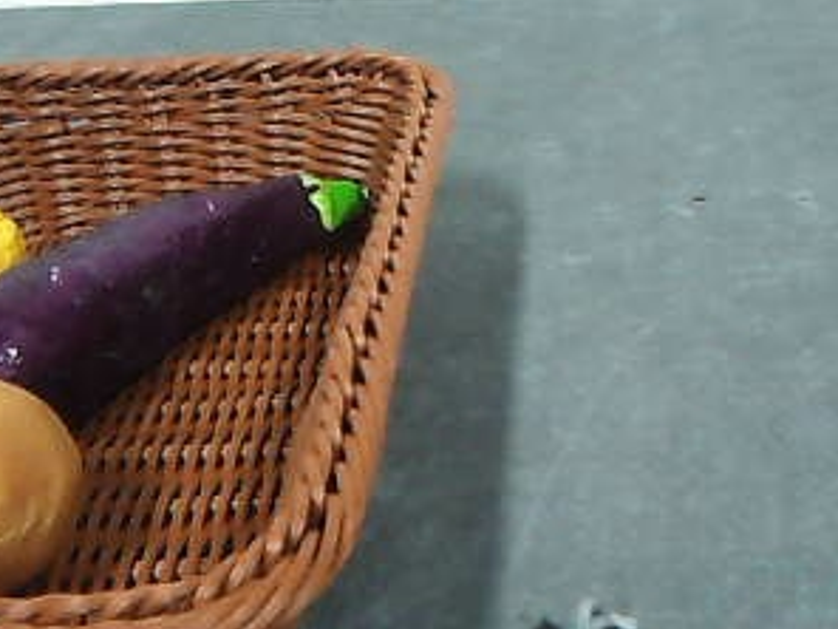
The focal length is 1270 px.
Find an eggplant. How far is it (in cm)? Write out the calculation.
Location: (80, 318)
Edges: (104, 225), (185, 335)
Span in the image = sqrt((185 - 104)**2 + (335 - 225)**2) = 137 px
Physical span ~ 3.7 cm
Depth = focal length * physical span / span in the image = 1270 * 3.7 / 137 = 34.3 cm
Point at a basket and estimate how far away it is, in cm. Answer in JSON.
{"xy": [233, 463], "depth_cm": 33.8}
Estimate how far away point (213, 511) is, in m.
0.322
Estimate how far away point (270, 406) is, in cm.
36.0
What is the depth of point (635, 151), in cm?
53.0
